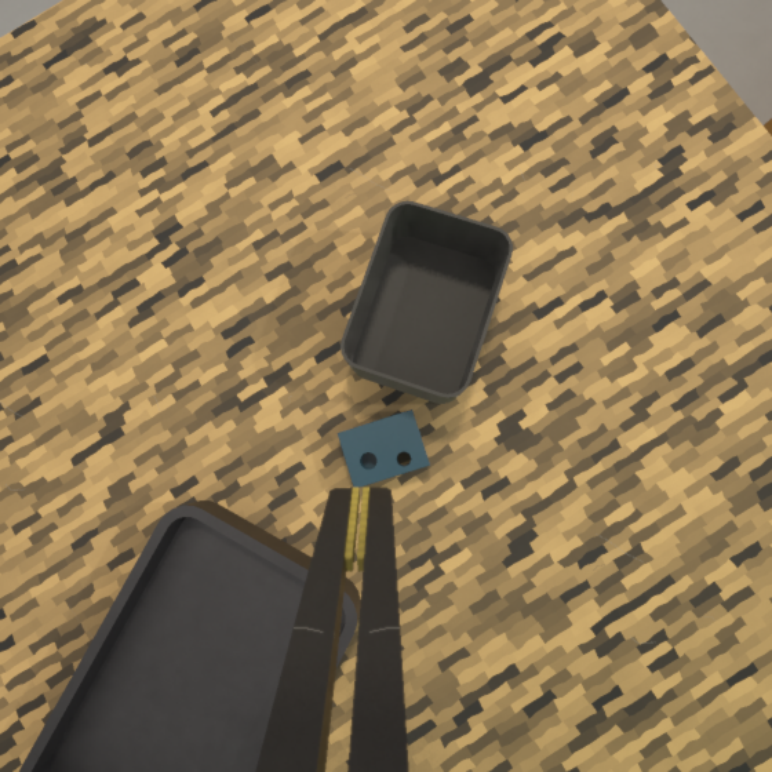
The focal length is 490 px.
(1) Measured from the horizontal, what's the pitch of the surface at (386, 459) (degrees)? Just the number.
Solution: 0
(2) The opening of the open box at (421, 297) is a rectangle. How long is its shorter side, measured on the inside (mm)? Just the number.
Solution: 98
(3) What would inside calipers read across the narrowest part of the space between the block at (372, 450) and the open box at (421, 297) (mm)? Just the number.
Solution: 13
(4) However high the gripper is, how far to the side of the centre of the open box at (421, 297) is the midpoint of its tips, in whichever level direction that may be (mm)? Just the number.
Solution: 128
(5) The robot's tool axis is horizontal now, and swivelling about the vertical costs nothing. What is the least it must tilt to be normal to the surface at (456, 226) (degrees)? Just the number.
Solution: 0
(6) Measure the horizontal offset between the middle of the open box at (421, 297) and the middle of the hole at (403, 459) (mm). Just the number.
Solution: 127
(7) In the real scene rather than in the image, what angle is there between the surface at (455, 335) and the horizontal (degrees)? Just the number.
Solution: 0
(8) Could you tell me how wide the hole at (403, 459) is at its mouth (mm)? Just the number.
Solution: 12
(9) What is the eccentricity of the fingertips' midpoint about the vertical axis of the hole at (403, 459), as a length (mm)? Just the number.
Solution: 9
